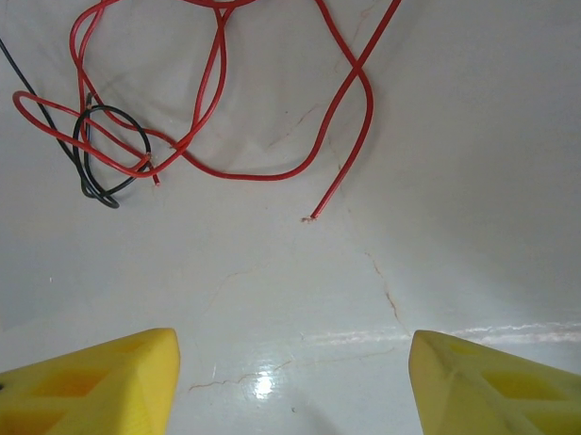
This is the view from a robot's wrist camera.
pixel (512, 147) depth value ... 15.9 centimeters
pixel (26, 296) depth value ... 36.5 centimeters
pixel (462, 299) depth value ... 17.7 centimeters
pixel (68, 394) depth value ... 7.1 centimeters
